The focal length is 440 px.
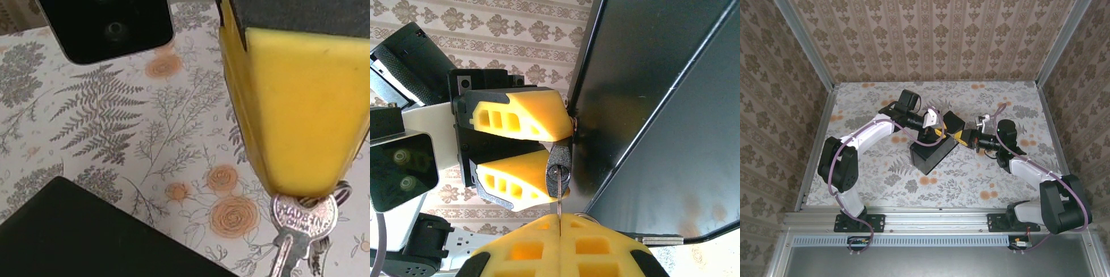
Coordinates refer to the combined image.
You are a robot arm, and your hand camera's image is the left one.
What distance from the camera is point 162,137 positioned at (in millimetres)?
422

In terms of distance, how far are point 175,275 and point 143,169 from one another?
0.28m

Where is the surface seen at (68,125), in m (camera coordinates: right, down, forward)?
(-0.114, -0.011, 0.466)

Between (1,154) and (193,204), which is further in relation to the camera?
(1,154)

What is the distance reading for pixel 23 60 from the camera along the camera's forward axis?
1.866 feet

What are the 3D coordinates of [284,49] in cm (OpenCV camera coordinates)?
(2.2, -2.0, 9.9)

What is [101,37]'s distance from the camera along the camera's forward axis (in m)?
0.17

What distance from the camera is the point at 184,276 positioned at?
0.12 m

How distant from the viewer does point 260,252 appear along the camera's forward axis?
1.026 feet

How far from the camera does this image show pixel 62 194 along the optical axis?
147 millimetres

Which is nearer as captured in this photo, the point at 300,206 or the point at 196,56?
the point at 300,206

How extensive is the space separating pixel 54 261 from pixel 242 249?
209 mm

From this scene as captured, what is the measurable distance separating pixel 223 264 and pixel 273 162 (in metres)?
0.23

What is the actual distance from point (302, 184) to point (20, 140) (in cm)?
41.0

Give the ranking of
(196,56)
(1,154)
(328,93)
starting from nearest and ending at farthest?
(328,93) < (1,154) < (196,56)

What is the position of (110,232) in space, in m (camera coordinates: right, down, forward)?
(-0.022, 0.028, 0.133)

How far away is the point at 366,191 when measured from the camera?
32.7 cm

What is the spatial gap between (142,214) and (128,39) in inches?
8.45

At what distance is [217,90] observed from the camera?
0.45m

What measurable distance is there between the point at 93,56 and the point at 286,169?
0.337 feet

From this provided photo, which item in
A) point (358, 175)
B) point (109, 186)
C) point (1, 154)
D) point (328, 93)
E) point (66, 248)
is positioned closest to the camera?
point (328, 93)

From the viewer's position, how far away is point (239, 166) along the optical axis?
37.5 centimetres

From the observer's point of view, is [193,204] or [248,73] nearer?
[248,73]
